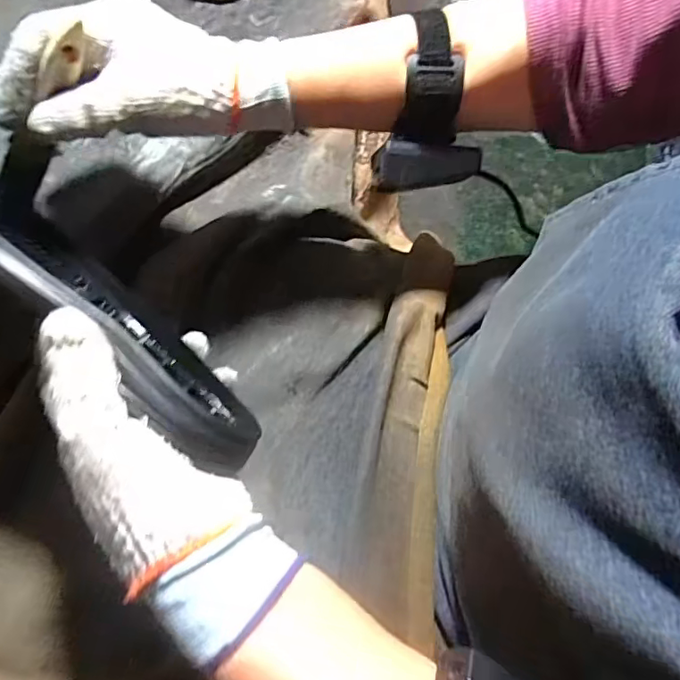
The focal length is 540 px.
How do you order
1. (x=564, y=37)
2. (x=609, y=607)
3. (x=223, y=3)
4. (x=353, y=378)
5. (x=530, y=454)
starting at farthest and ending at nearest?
1. (x=223, y=3)
2. (x=353, y=378)
3. (x=564, y=37)
4. (x=530, y=454)
5. (x=609, y=607)

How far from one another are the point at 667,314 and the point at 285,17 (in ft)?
1.608

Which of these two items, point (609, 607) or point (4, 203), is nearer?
point (609, 607)

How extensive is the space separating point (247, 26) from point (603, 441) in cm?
50.9

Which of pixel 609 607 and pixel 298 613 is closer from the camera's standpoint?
pixel 609 607

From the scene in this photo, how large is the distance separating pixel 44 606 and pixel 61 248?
233mm

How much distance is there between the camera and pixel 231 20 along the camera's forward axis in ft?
1.700

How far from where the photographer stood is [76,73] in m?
0.294

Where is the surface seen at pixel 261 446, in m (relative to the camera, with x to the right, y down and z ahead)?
(-0.064, 0.082, 0.436)

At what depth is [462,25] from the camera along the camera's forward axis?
32.8 cm

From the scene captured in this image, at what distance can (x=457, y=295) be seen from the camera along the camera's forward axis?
1.584 feet

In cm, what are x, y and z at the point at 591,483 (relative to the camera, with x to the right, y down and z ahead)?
(8.4, 4.7, 19.7)

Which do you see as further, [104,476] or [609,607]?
[104,476]

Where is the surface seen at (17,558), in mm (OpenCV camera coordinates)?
(-219, 146, 368)

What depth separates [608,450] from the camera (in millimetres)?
191

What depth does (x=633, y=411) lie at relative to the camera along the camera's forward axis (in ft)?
0.595

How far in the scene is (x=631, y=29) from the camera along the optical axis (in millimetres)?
287

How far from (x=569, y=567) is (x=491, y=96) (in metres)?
0.270

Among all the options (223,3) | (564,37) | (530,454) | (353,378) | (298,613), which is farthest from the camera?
(223,3)

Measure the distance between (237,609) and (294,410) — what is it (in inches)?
8.16

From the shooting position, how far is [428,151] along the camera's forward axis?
35.5 centimetres

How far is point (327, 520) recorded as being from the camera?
41.4 cm

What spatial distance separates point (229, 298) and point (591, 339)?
317 mm
